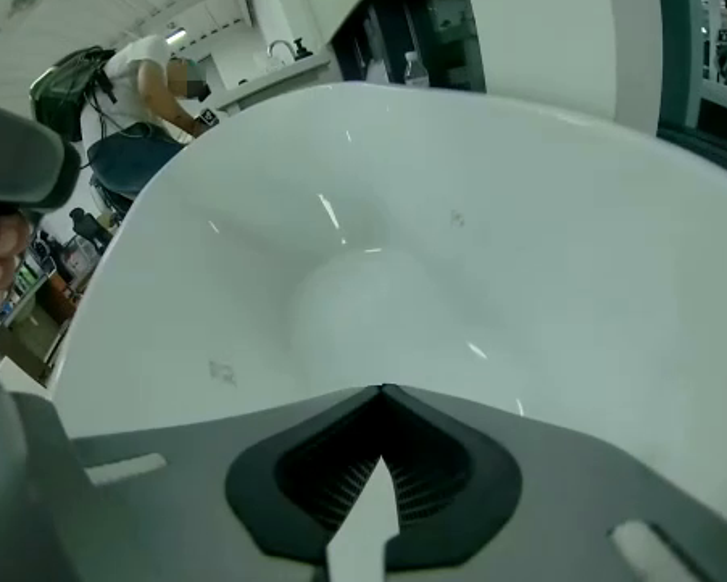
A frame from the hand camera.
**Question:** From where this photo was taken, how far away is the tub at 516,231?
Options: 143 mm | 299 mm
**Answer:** 299 mm

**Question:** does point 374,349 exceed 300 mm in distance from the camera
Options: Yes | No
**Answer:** Yes

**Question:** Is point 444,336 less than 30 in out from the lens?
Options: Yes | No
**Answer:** Yes

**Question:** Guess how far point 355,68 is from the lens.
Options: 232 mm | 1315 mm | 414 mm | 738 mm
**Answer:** 1315 mm

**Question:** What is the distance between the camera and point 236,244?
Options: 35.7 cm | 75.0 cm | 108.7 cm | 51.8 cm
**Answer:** 75.0 cm

